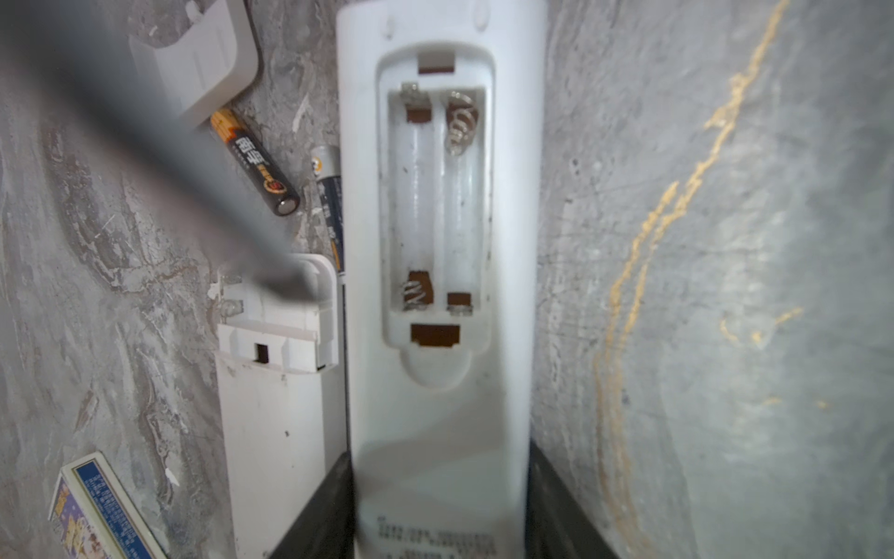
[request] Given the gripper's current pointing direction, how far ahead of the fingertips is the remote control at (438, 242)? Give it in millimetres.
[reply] 14 mm
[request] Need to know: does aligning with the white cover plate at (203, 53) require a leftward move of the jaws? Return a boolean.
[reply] true
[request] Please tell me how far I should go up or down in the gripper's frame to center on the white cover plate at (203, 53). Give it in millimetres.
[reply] 110 mm up
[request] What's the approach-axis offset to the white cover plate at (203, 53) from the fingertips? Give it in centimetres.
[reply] 8.8 cm
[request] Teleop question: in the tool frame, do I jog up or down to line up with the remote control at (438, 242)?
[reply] up
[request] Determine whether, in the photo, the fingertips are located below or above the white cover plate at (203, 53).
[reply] below
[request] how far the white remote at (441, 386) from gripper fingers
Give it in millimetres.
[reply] 33 mm
